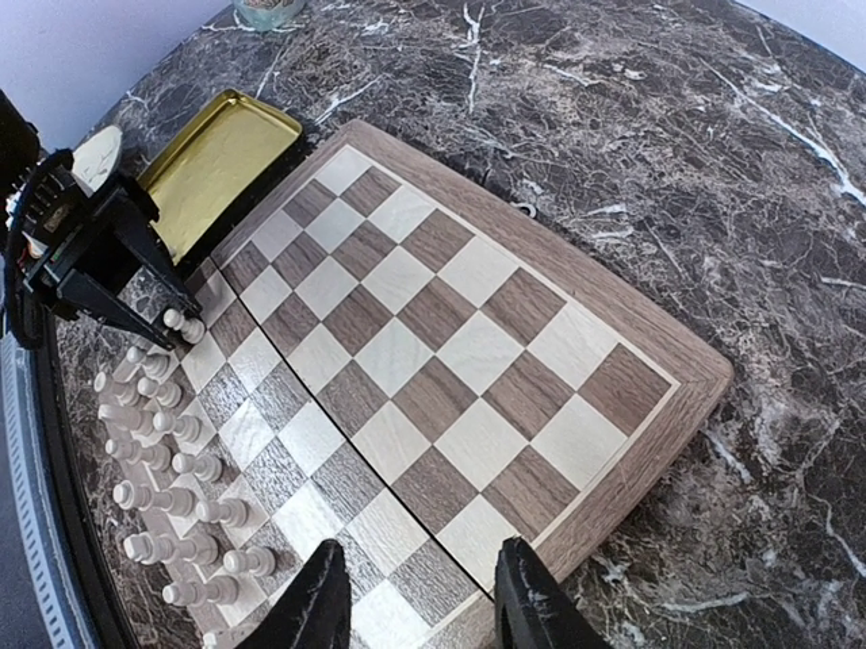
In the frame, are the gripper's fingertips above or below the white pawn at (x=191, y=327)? below
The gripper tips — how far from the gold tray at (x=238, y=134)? around 41.5 cm
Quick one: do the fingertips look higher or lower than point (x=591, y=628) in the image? higher
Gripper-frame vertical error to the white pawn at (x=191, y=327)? down: 2.9 cm
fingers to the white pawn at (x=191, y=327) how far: around 23.0 cm
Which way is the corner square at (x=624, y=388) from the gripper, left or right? right
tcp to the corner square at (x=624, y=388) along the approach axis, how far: around 9.4 cm
